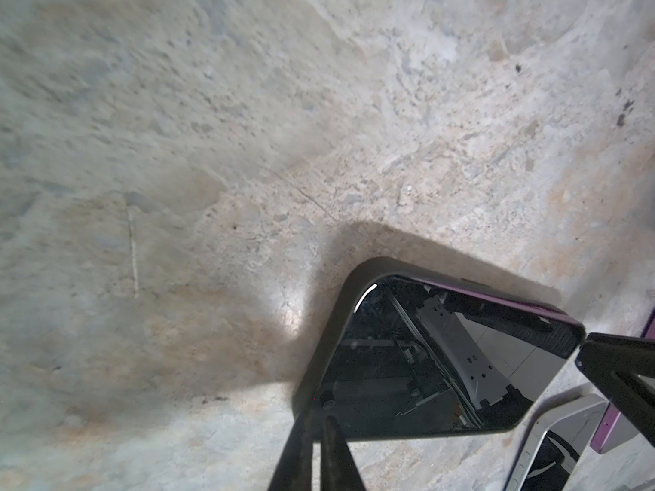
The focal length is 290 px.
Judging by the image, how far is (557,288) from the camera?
164 millimetres

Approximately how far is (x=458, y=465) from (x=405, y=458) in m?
0.054

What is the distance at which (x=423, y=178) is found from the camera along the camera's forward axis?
10.7 cm

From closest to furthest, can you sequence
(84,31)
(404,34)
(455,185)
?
(84,31)
(404,34)
(455,185)

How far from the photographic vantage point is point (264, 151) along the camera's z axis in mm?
82

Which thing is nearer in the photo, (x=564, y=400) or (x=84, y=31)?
(x=84, y=31)

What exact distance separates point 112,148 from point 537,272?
184mm

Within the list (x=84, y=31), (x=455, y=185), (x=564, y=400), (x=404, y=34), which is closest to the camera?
(x=84, y=31)

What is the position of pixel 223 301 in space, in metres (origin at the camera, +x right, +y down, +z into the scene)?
(-0.033, 0.017, 0.088)

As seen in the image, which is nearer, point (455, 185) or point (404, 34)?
point (404, 34)

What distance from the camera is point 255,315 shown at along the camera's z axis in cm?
9.4

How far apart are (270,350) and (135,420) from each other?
4.6 centimetres

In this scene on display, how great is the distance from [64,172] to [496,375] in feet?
0.588

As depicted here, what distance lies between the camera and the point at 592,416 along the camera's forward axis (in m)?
0.215

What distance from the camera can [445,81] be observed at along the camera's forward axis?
100 mm

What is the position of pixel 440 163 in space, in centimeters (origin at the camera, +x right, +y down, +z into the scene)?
(4.1, -2.7, 10.8)

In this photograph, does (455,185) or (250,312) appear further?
(455,185)

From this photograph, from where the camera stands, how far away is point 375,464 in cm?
14.4

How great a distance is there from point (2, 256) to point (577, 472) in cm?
43.4

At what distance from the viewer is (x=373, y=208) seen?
10.1 cm

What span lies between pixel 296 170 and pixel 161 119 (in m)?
0.036

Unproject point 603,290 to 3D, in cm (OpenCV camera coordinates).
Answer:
(17.3, 2.7, 18.7)

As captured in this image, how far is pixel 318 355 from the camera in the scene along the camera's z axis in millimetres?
103
